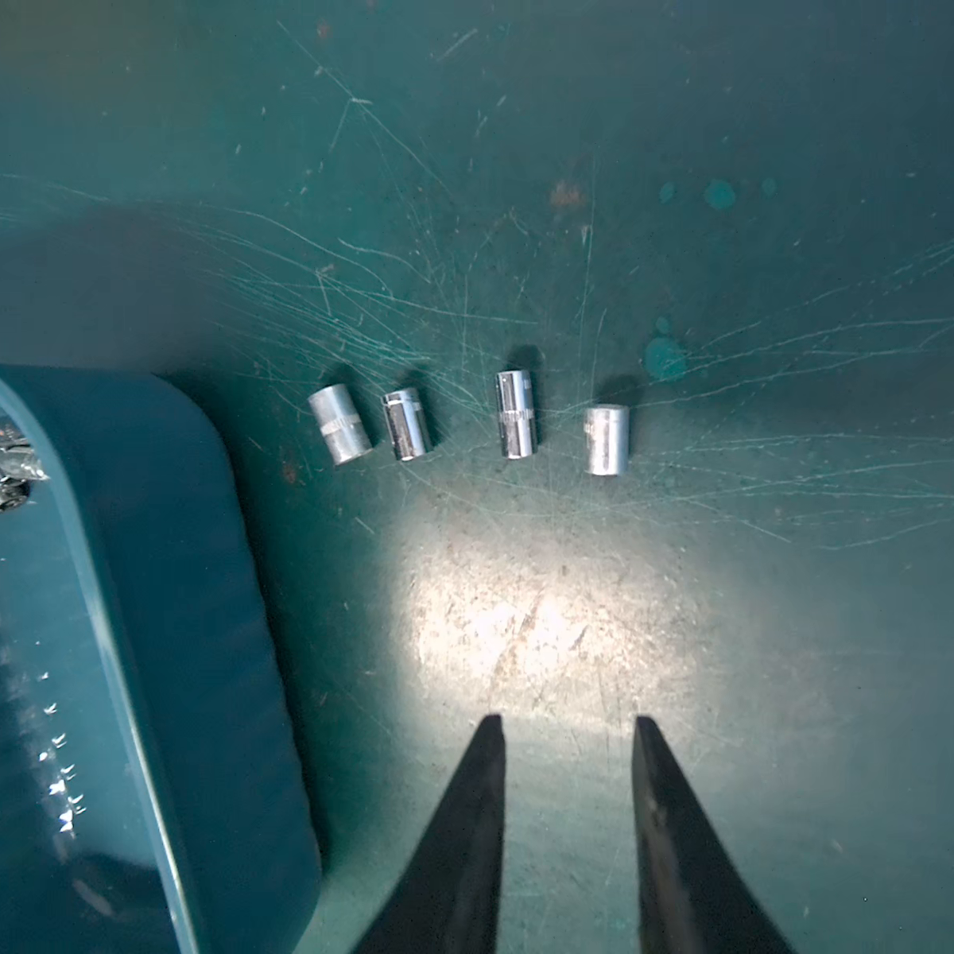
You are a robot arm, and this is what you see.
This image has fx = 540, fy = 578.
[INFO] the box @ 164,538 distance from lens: 16 centimeters
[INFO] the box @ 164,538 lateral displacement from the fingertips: Left 12 centimeters
